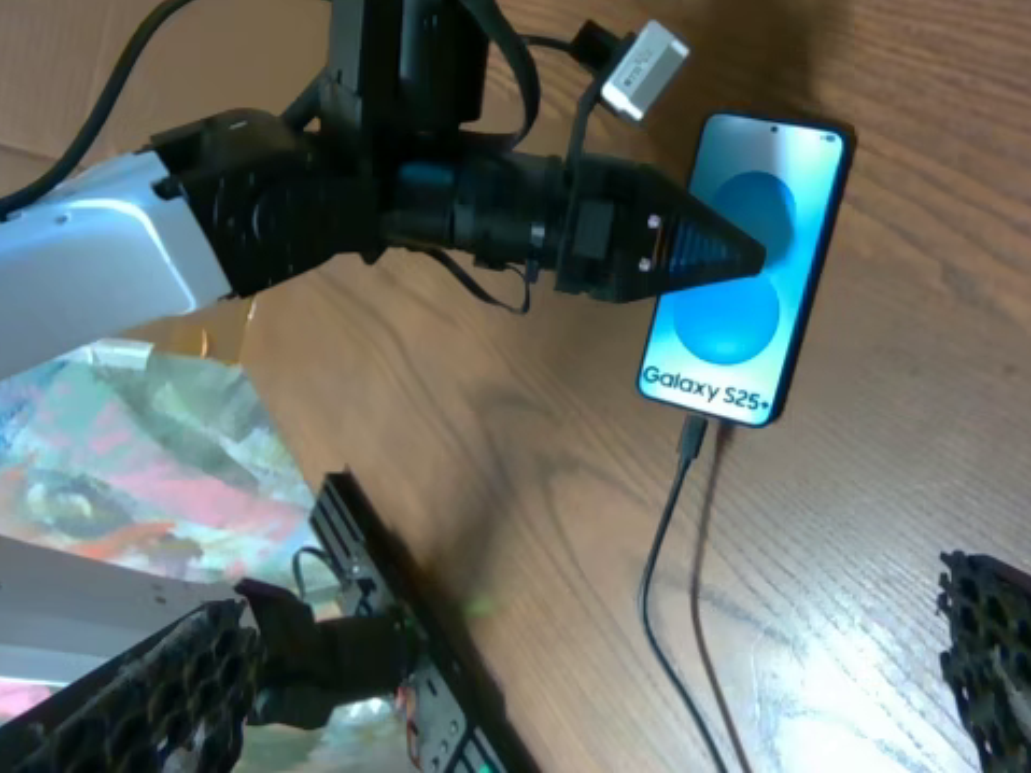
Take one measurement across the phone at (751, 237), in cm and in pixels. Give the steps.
Physical span ≈ 16.2 cm
Opposite edges: (706, 412), (783, 120)
Span in pixels = √((783 − 706)² + (412 − 120)²) = 302 px
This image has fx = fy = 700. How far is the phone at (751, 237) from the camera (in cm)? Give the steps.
Distance from the camera = focal length × physical span ÷ span in pixels = 700 × 16.2 ÷ 302 = 37.5 cm
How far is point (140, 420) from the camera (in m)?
0.93
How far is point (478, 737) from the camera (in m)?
0.48
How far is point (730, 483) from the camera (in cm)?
38.3
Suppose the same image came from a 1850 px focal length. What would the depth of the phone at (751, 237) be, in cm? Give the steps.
Distance from the camera = focal length × physical span ÷ span in pixels = 1850 × 16.2 ÷ 302 = 99.2 cm
